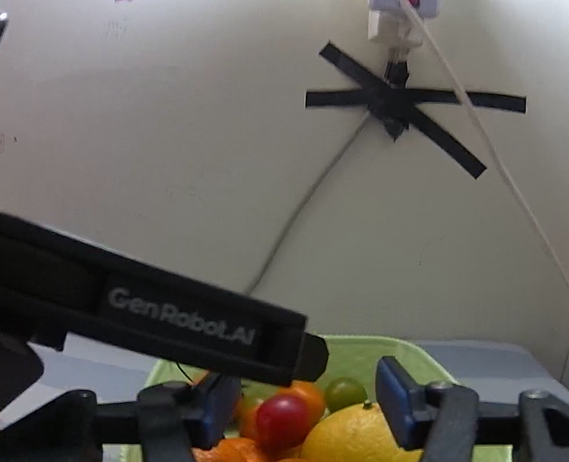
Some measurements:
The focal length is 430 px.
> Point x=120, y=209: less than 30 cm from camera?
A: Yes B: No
B
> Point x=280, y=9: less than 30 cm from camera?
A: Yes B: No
B
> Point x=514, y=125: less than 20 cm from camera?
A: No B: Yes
A
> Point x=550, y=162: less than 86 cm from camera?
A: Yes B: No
A
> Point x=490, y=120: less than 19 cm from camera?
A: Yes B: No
B
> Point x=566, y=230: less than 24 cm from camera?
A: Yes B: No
B
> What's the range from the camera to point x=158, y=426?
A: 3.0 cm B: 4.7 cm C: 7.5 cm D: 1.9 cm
C
